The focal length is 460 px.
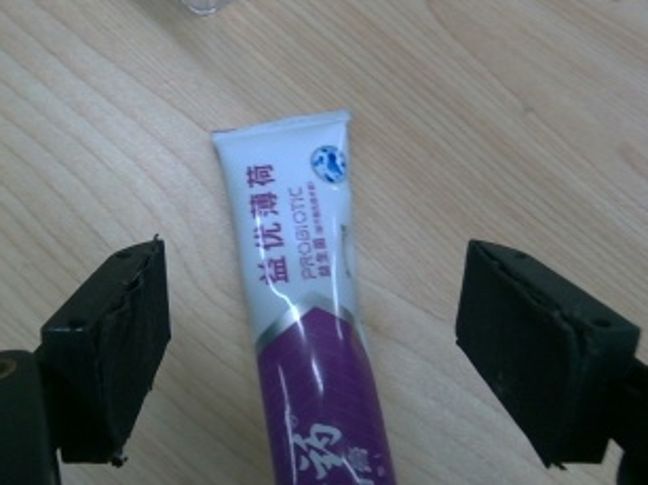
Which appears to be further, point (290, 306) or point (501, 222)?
point (501, 222)

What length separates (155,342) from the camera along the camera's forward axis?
8.8 centimetres

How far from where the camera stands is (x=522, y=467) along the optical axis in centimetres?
14.7

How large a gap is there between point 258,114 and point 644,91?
0.473 feet

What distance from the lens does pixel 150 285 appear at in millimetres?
86

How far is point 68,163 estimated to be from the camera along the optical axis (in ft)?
0.481

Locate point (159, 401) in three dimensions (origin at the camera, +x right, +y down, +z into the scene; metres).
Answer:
(-0.050, 0.049, 0.135)

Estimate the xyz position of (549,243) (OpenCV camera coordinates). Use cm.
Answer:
(7.6, 0.0, 16.4)

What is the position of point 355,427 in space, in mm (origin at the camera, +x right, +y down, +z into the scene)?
(8, 48, 120)

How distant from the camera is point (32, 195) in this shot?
14.3 centimetres

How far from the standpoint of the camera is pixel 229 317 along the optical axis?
5.65 inches

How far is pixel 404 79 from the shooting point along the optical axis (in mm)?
171

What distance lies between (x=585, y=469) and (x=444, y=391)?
0.042 meters

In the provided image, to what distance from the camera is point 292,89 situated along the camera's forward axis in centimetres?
16.4

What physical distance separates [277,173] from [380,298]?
0.053 meters

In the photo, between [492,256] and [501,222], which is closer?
[492,256]

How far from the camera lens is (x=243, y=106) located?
0.525 ft

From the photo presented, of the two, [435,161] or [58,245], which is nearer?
[58,245]

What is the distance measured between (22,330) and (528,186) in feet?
0.573

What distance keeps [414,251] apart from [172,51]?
112 millimetres

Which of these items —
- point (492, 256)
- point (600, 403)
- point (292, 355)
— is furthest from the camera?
point (292, 355)

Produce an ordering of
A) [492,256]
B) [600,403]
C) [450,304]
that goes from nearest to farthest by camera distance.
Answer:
1. [600,403]
2. [492,256]
3. [450,304]

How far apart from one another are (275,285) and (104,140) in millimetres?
81
